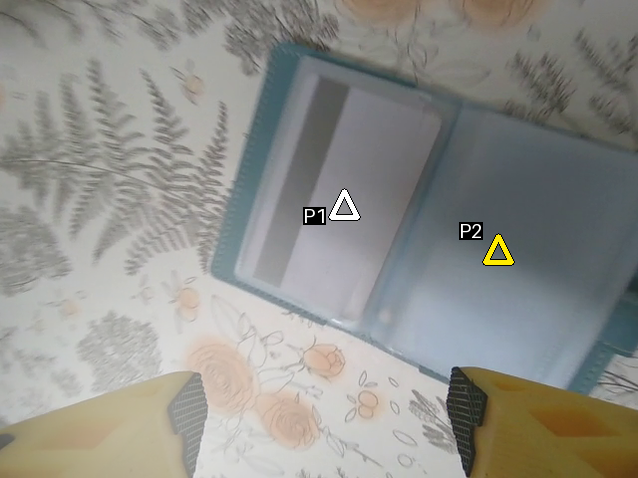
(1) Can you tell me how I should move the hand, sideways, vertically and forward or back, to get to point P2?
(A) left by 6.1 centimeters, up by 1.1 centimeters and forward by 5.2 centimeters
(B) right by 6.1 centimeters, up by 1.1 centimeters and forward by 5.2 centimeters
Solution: B
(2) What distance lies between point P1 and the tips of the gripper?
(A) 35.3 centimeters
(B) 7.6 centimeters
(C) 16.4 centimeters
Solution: B
